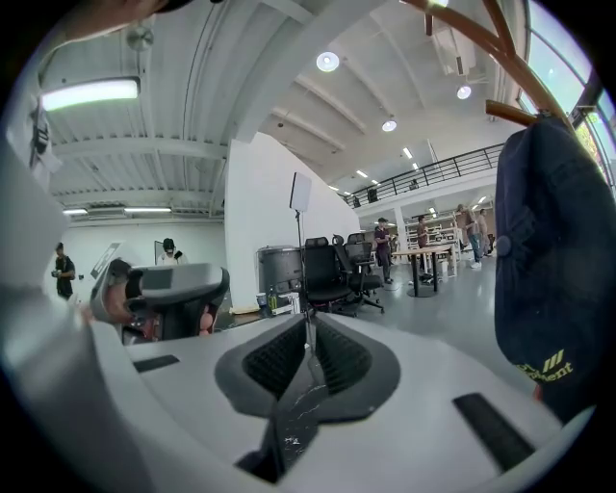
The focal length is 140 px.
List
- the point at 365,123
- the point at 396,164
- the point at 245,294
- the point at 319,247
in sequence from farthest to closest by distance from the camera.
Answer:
the point at 396,164 > the point at 365,123 > the point at 319,247 > the point at 245,294

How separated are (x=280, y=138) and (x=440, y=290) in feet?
26.052

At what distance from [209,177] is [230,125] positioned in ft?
5.270

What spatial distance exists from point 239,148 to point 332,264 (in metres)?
2.120

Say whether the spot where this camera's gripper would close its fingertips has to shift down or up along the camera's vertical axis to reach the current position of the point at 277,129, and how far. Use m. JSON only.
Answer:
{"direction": "up", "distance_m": 5.004}

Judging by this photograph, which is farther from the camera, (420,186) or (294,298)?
(420,186)

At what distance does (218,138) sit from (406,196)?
6425mm

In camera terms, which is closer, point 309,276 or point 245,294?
point 245,294

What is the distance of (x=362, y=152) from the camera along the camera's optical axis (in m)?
6.719

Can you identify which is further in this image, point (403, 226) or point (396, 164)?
point (396, 164)

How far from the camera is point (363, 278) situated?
185.4 centimetres

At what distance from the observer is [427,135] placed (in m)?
4.218

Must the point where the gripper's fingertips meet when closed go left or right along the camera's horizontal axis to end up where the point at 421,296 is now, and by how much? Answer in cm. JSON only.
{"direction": "right", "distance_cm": 192.0}

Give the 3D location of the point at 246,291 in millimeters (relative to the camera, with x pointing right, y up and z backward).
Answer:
(-658, -537, -1427)

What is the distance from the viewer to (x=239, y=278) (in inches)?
55.31

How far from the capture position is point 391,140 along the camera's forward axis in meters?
5.482

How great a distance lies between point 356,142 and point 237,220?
26.086 feet

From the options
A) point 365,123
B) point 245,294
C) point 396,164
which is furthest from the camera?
point 396,164

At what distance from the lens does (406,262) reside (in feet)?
17.246

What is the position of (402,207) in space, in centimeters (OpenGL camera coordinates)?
(416.1, 147.3, -570.9)

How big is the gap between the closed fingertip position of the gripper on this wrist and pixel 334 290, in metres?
1.816

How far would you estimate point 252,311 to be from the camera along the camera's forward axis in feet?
3.322

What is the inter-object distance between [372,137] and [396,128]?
4.065 ft

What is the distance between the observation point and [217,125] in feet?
4.913

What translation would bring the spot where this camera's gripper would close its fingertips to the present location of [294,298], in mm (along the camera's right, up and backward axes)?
(-77, -271, -678)

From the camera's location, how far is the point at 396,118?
4692mm

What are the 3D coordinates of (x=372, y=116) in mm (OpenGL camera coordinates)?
(2816, 5570, -4992)
